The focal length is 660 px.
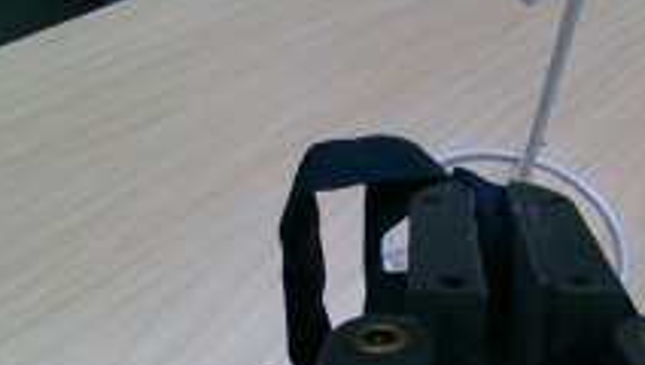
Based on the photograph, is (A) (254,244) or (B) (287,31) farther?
(B) (287,31)

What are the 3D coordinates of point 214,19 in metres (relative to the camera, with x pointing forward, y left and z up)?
(0.484, 0.071, 0.111)

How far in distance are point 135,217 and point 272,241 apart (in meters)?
0.074

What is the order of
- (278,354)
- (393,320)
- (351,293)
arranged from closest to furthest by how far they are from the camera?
1. (393,320)
2. (278,354)
3. (351,293)

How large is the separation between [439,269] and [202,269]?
0.276m

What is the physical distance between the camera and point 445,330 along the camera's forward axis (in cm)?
8.1

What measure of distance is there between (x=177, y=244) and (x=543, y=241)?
0.291 meters

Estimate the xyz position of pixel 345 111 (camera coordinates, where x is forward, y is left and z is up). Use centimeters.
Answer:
(42.5, -1.6, 4.4)

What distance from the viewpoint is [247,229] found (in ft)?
1.197

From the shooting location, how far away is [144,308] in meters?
0.335

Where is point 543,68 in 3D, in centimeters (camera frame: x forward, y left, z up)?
(45.0, -15.4, 8.0)

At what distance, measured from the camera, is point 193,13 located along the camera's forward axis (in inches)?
19.27

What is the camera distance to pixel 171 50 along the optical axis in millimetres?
463

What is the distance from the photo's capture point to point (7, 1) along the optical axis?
1.534 meters

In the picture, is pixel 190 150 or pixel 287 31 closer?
pixel 190 150

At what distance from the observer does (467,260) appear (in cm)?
8.8

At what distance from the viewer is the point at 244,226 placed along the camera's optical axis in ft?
1.203

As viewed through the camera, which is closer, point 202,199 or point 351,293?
point 351,293

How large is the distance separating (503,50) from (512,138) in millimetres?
87

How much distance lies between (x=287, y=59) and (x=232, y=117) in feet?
0.207

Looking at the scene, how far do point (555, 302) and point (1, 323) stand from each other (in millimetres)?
315

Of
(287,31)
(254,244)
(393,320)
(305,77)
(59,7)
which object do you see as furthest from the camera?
(59,7)

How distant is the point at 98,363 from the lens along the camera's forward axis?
317 mm
